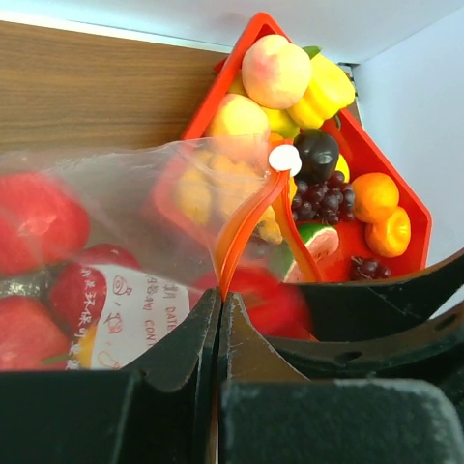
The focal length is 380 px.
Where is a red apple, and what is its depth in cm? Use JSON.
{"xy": [28, 222], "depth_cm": 25.7}
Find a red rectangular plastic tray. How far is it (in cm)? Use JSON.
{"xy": [365, 159], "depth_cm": 56.4}
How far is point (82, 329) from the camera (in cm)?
24.1
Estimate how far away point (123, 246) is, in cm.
29.2
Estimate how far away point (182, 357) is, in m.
0.08
